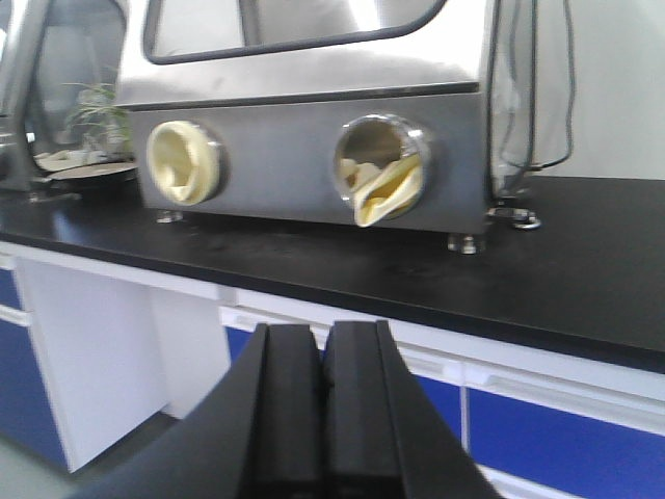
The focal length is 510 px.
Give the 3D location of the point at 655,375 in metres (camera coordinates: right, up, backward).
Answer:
(0.307, -0.137, -0.475)

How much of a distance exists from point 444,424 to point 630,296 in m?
0.584

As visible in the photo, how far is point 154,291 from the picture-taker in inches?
58.40

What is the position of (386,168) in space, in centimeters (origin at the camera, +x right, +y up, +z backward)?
(9.5, 8.5, -74.8)

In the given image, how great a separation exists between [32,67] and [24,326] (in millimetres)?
657

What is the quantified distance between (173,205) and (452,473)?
97.5 centimetres

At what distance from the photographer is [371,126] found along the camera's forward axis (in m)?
0.726

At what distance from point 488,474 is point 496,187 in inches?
15.14

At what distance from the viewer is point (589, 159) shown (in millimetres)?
1114

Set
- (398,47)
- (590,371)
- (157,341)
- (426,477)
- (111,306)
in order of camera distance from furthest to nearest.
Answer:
(157,341), (111,306), (398,47), (590,371), (426,477)

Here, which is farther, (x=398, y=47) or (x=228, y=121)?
(x=228, y=121)

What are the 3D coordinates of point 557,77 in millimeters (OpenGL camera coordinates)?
(503, 318, -1100)

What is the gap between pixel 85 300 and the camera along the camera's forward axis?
1.338 meters

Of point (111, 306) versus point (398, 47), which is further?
point (111, 306)

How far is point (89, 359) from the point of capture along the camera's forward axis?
136.1cm

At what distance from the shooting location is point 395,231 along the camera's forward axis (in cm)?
86.5

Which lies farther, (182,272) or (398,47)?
(182,272)

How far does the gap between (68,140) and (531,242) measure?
4.287 ft

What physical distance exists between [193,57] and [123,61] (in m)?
0.186

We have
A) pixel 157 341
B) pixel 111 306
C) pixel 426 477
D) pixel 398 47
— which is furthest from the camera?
pixel 157 341

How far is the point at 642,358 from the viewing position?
1.559 feet

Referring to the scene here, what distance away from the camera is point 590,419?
21.45 inches

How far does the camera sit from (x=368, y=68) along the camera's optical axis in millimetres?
713
